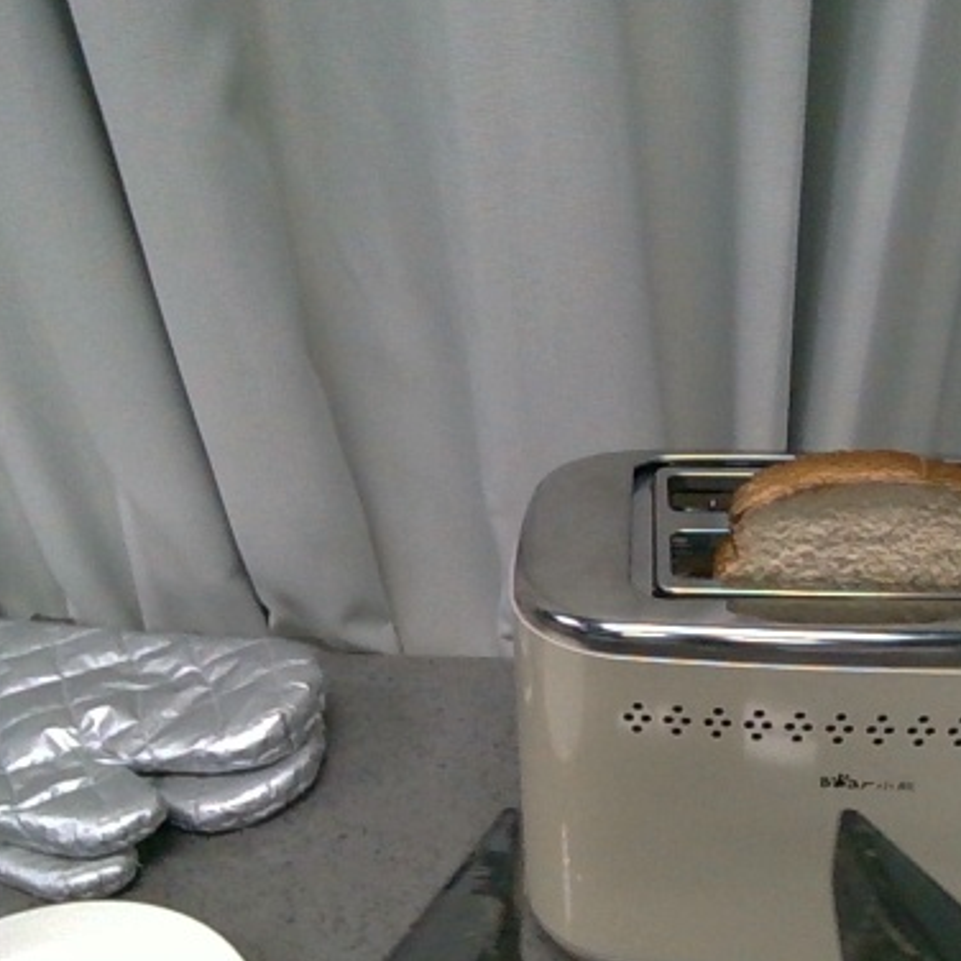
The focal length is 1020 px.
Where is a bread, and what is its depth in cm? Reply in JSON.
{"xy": [842, 520], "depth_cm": 33.2}
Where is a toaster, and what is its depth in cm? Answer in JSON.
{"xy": [706, 722], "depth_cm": 33.8}
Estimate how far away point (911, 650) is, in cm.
31.8
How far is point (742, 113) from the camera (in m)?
0.476
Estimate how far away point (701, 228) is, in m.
0.512
